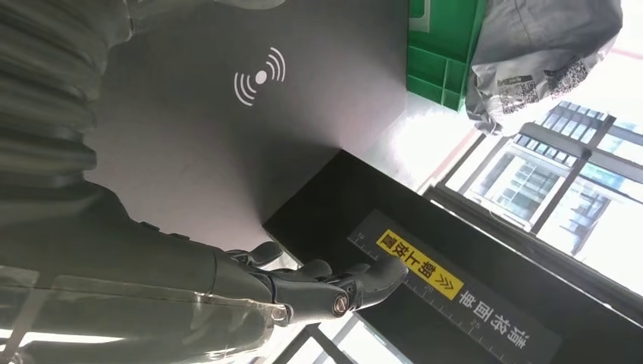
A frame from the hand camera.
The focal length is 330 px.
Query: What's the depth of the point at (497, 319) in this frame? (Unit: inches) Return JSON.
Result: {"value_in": 8.5}
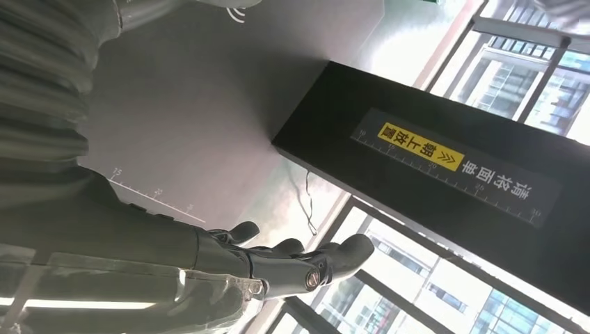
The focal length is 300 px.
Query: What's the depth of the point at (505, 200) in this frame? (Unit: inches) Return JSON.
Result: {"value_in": 8.3}
